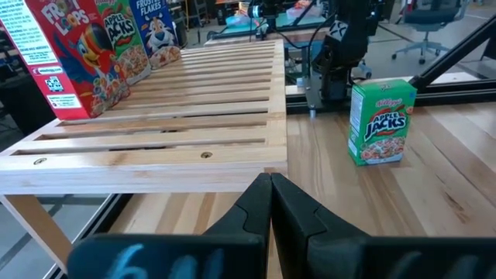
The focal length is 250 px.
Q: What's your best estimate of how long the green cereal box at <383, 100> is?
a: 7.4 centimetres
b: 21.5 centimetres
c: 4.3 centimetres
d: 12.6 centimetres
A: d: 12.6 centimetres
